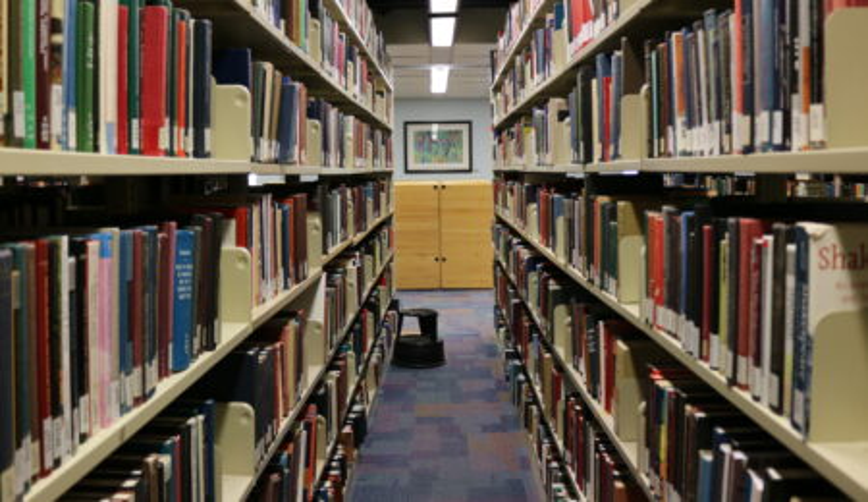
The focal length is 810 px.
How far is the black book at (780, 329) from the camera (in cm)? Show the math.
Endpoints: (781, 223), (775, 411)
True span ≈ 25.9 cm
Apparent span = √((781 − 775)² + (411 − 223)²) = 188 px
Distance from the camera = focal length × true span / apparent span = 810 × 25.9 / 188 = 111.6 cm
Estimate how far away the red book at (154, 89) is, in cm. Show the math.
Endpoints: (155, 5), (153, 155)
True span ≈ 24.6 cm
Apparent span = √((155 − 153)² + (155 − 5)²) = 150 px
Distance from the camera = focal length × true span / apparent span = 810 × 24.6 / 150 = 132.8 cm
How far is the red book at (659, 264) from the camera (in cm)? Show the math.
Endpoints: (660, 213), (657, 327)
True span ≈ 24.6 cm
Apparent span = √((660 − 657)² + (327 − 213)²) = 114 px
Distance from the camera = focal length × true span / apparent span = 810 × 24.6 / 114 = 174.8 cm
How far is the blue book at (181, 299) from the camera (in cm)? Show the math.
Endpoints: (184, 228), (182, 370)
True span ≈ 25.4 cm
Apparent span = √((184 − 182)² + (370 − 228)²) = 142 px
Distance from the camera = focal length × true span / apparent span = 810 × 25.4 / 142 = 144.9 cm
